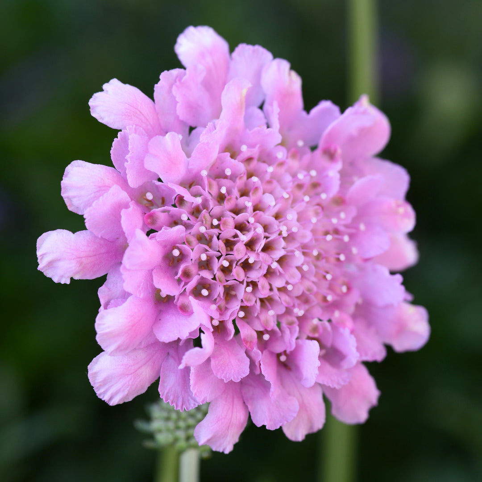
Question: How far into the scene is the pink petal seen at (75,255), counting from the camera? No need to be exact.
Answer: 0.11 metres

